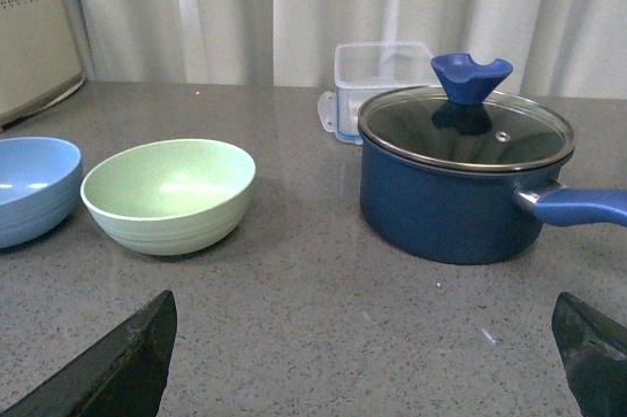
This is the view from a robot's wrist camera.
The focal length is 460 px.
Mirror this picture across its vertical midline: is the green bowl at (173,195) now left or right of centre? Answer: Right
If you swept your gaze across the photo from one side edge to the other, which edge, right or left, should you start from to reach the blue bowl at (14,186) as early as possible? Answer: Left
